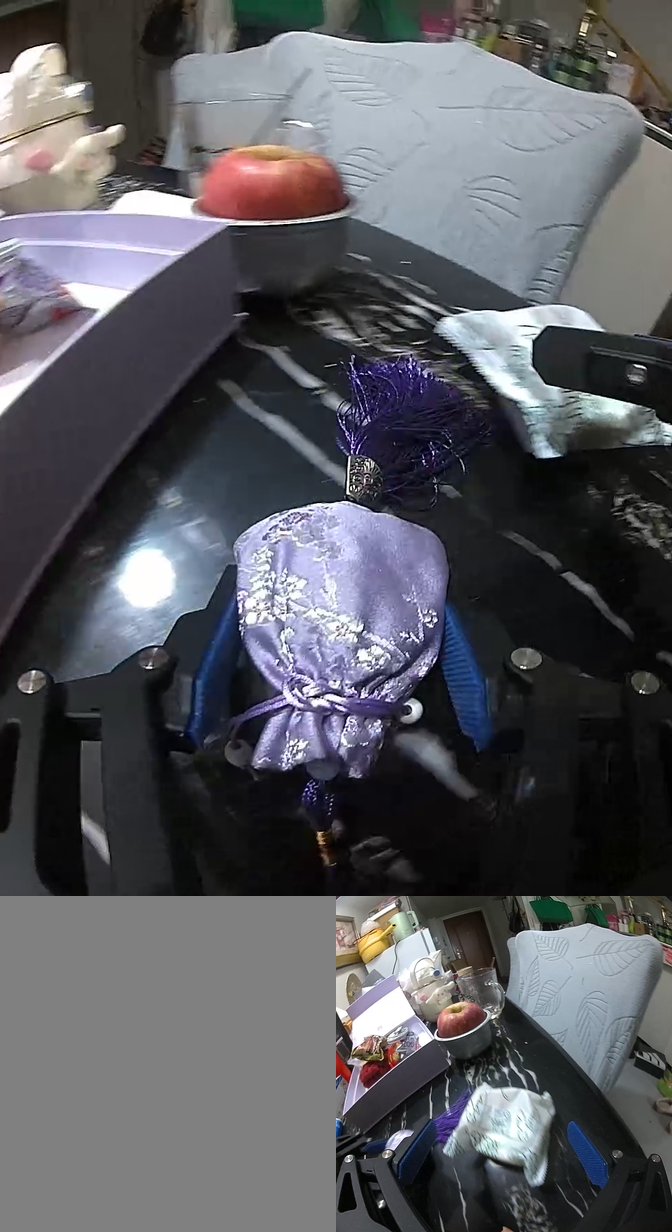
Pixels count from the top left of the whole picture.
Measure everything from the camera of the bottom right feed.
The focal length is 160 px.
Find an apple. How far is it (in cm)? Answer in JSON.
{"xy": [460, 1020], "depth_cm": 20.7}
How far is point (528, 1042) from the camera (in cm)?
25.9
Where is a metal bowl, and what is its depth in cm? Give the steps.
Location: (470, 1046)
Edge pixels: (444, 1047), (490, 1030)
Size in the image = sqrt((490 - 444)^2 + (1047 - 1030)^2) = 49 px
Physical size: about 7.6 cm
Distance = focal length * physical size / size in the image = 160 * 7.6 / 49 = 24.8 cm
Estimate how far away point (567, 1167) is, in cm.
12.1
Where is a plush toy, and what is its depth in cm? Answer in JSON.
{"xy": [438, 999], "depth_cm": 36.1}
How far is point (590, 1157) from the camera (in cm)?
7.1
